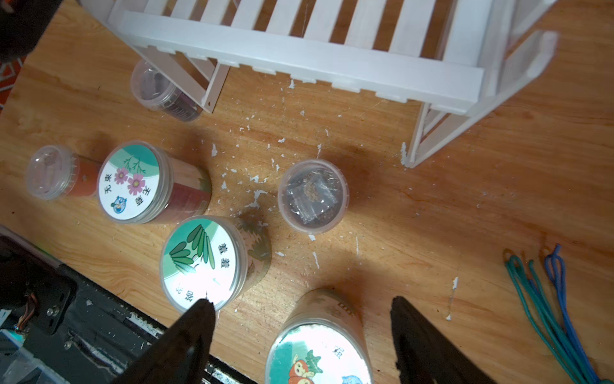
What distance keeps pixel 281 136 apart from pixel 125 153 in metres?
0.177

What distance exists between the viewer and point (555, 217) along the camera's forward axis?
0.219m

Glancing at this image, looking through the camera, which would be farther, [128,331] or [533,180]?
[128,331]

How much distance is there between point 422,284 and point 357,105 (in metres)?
0.212

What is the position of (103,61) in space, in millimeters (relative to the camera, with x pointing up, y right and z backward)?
(212, -358, -389)

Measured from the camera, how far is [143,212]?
21.7 centimetres

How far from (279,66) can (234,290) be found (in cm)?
17.3

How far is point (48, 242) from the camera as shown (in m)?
0.346

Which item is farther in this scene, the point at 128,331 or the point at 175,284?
the point at 128,331

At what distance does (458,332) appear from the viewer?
8.64 inches

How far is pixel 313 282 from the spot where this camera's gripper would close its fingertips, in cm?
17.1

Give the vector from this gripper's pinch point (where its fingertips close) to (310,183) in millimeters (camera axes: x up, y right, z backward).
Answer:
(55, 9, -119)

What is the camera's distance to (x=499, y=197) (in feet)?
0.759

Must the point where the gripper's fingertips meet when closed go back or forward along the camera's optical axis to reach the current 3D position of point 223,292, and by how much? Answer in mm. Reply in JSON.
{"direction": "forward", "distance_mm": 92}

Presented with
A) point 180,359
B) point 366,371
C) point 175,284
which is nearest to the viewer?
point 180,359

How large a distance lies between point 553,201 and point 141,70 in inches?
19.65

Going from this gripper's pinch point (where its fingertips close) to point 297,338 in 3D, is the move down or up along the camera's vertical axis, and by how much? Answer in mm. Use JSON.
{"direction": "down", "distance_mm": 60}

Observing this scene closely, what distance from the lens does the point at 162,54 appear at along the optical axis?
0.754 feet

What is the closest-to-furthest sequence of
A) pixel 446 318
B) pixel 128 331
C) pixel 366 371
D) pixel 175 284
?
pixel 366 371 → pixel 175 284 → pixel 446 318 → pixel 128 331

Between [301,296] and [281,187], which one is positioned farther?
[301,296]

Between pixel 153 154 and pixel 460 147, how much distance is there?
1.113ft

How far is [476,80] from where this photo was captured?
0.121 meters

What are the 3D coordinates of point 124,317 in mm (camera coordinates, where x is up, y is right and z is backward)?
(-171, -245, -300)

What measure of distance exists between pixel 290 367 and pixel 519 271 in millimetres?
235

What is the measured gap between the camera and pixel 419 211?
0.804 feet

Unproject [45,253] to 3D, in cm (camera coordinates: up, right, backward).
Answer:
(-10.0, -41.0, -34.4)

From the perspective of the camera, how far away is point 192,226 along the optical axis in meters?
0.203
